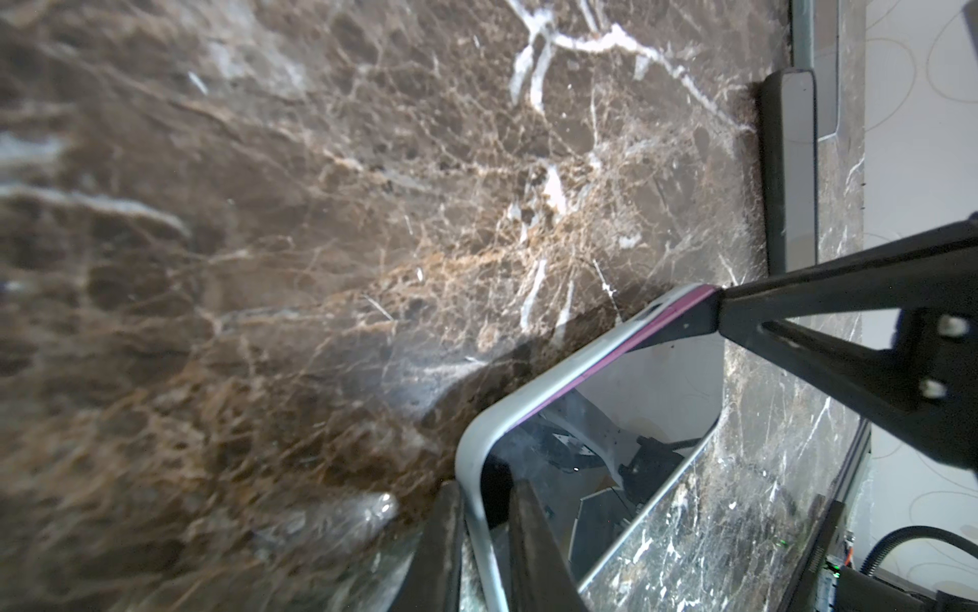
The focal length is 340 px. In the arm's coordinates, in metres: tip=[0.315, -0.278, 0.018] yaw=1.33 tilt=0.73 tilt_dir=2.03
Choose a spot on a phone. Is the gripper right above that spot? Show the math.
Phone: pixel (602, 430)
Where the gripper would land: (481, 504)
Error right in the image ≈ 0.048 m
Error up in the image ≈ 0.011 m
Image right, in the arm's axes = (cos(yaw), sin(yaw)) = (cos(1.33), sin(1.33)) = (0.238, 0.971)
Image up, in the arm's axes = (-sin(yaw), cos(yaw)) = (-0.971, 0.238)
Move = error right · image right + error up · image up = 0.048 · (0.238, 0.971) + 0.011 · (-0.971, 0.238) = (0.001, 0.049) m
Target = tip + move = (0.315, -0.278) + (0.001, 0.049) = (0.316, -0.229) m
Length of the move = √(0.001² + 0.049²) = 0.049 m
Lined up (within 0.02 m)? 0.049 ≥ 0.02, so no
